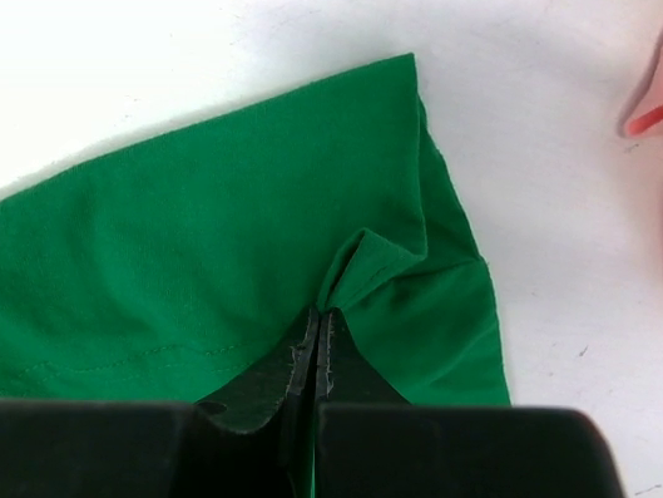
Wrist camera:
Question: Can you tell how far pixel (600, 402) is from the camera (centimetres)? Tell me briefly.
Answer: Looking through the camera, pixel (600, 402) is about 25.3 cm away.

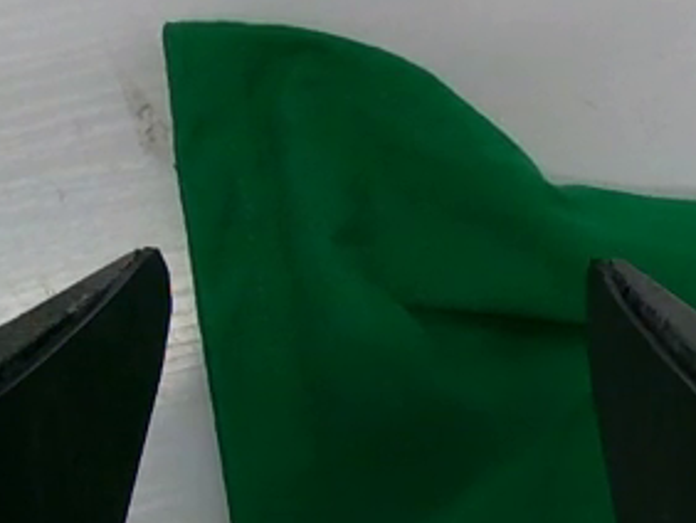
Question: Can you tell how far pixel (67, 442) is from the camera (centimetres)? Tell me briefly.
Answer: Looking through the camera, pixel (67, 442) is about 11.4 cm away.

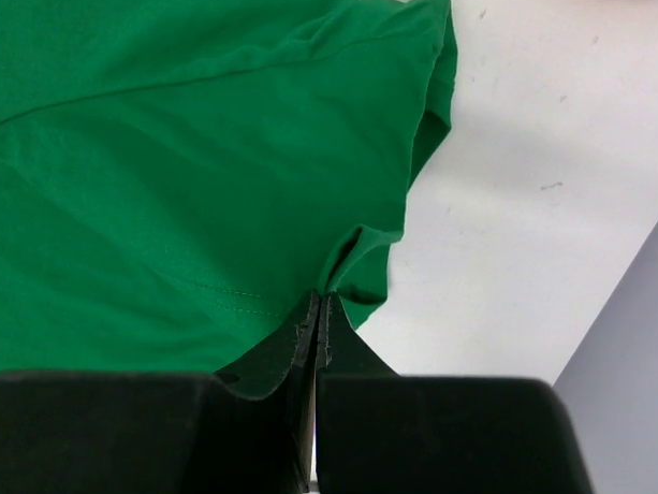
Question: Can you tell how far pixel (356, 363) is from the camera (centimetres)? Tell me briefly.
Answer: Looking through the camera, pixel (356, 363) is about 8.4 cm away.

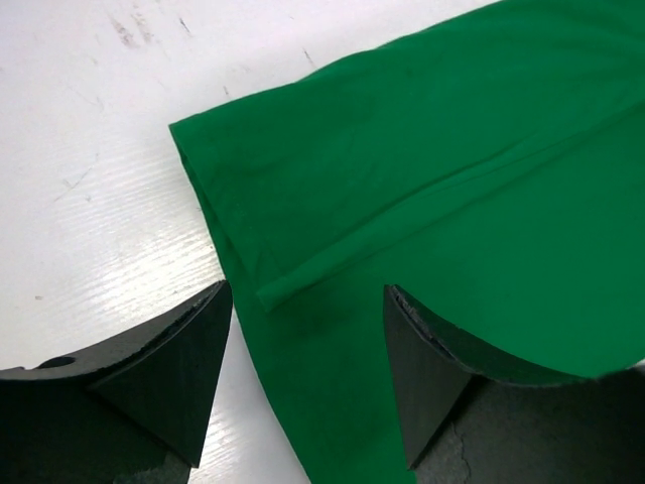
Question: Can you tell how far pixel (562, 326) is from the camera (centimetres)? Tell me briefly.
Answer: Looking through the camera, pixel (562, 326) is about 28.7 cm away.

